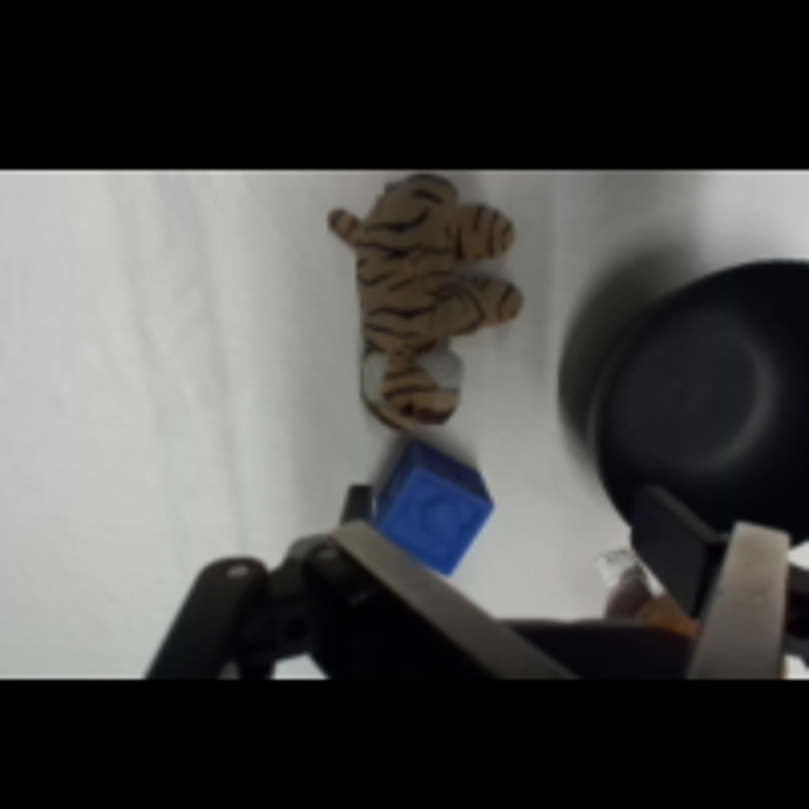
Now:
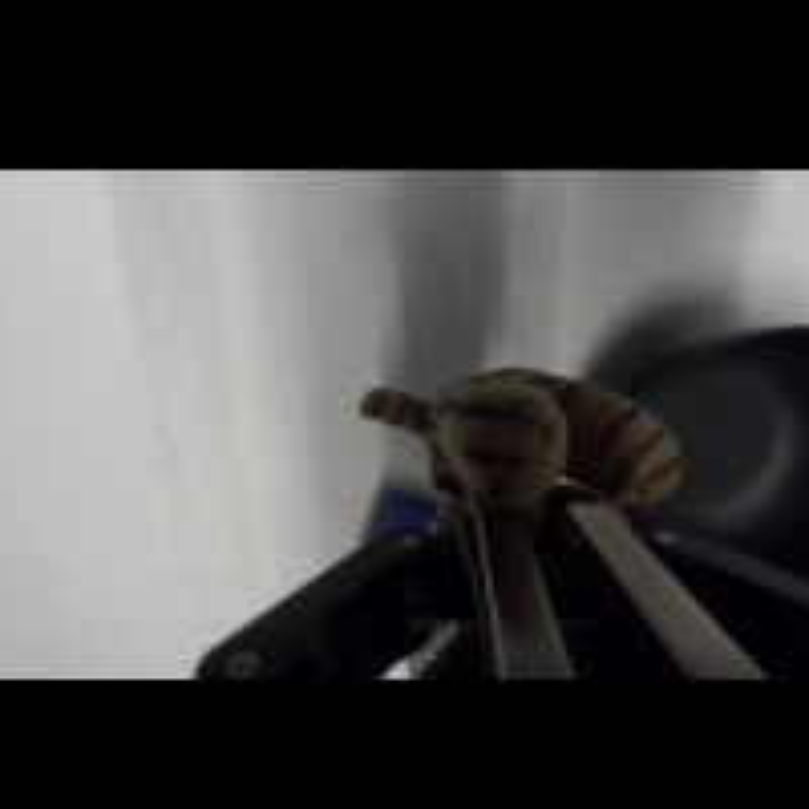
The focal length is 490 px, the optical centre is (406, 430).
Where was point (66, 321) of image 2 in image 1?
[89, 290]
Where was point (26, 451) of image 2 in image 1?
[48, 418]
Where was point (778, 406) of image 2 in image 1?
[752, 349]
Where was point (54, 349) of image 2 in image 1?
[77, 318]
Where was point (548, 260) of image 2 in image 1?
[532, 219]
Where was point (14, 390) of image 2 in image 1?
[38, 358]
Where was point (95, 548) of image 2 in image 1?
[112, 514]
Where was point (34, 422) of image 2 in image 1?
[56, 389]
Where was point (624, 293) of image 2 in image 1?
[604, 247]
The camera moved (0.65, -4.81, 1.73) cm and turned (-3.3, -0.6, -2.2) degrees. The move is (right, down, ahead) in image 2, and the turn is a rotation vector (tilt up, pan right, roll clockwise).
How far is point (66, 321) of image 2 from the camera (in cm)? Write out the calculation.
Same point in image 1: (89, 290)
Lens distortion: small
Corrected for the turn = (89, 290) rotated by (3.3, 0.6, 2.2) degrees = (96, 248)
Disparity in y = 248 − 321 = -73 px
Pixels from centre = 248 − 430 = -182 px
Depth = (focal length × move down − pixels from centre × move ahead) / disparity = (490 × (-4.81) − (-182) × 1.73) / (-73) = (-2356.9 − (-314.86)) / (-73) = -2042.04 / (-73) = 28.0 cm
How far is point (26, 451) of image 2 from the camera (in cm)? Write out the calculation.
Same point in image 1: (48, 418)
Lens distortion: small
Corrected for the turn = (48, 418) rotated by (3.3, 0.6, 2.2) degrees = (56, 376)
Disparity in y = 376 − 451 = -75 px
Pixels from centre = 376 − 430 = -54 px
Depth = (focal length × move down − pixels from centre × move ahead) / disparity = (490 × (-4.81) − (-54) × 1.73) / (-75) = (-2356.9 − (-93.42)) / (-75) = -2263.48 / (-75) = 30.2 cm
